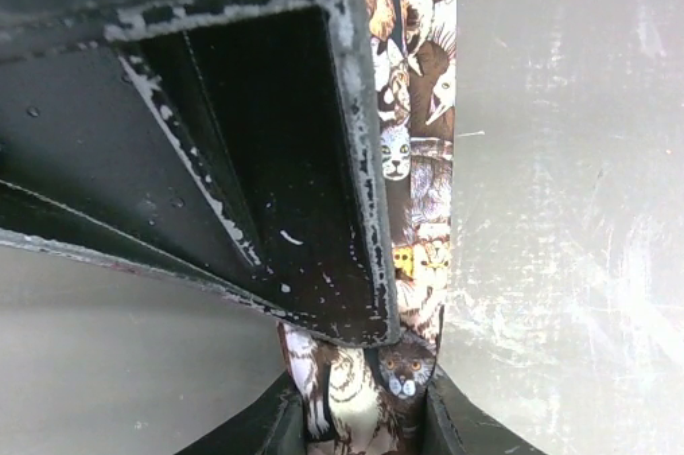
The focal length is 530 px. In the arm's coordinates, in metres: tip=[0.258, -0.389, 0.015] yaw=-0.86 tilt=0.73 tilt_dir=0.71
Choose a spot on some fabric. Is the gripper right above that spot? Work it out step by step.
Fabric: pixel (362, 393)
Where the gripper would land: (365, 374)
Gap right in the image ~ 0.000 m
Gap up in the image ~ 0.006 m, after correcting for the viewing angle (in raw pixels, the point is below the landing spot)
Image right, in the arm's axes = (cos(yaw), sin(yaw)) = (cos(-0.86), sin(-0.86)) = (0.652, -0.758)
Image up, in the arm's axes = (-sin(yaw), cos(yaw)) = (0.758, 0.652)
Move = gap right * image right + gap up * image up = 0.000 * (0.652, -0.758) + 0.006 * (0.758, 0.652) = (0.005, 0.004) m
New position = tip + move = (0.258, -0.389) + (0.005, 0.004) = (0.263, -0.385) m
Distance to move = sqrt(0.005**2 + 0.004**2) = 0.006 m
Lined up (within 0.02 m)? 0.006 < 0.02, so yes
